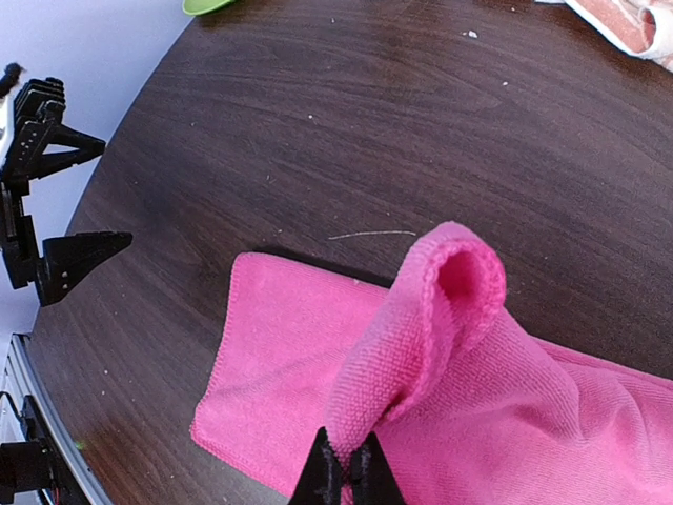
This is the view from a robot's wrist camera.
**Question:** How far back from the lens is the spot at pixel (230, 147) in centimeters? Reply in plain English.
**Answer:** In this image, the depth of the spot at pixel (230, 147) is roughly 27.8cm.

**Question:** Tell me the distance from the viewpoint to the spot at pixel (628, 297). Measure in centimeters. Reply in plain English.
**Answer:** Seen from the camera, the spot at pixel (628, 297) lies at a depth of 15.3cm.

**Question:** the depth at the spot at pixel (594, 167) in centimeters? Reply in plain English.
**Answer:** In this image, the depth of the spot at pixel (594, 167) is roughly 17.5cm.

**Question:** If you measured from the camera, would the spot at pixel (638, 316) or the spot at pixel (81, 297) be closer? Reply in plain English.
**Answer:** In the comparison between the spot at pixel (638, 316) and the spot at pixel (81, 297), the closer to the camera is the spot at pixel (638, 316).

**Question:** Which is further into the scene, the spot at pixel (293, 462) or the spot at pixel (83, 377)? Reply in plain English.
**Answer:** Of the spot at pixel (293, 462) and the spot at pixel (83, 377), the more remote from the camera is the spot at pixel (83, 377).

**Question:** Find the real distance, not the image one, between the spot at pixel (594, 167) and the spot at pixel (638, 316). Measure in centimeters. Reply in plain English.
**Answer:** distance from the spot at pixel (594, 167) to the spot at pixel (638, 316) is roughly 9.2cm

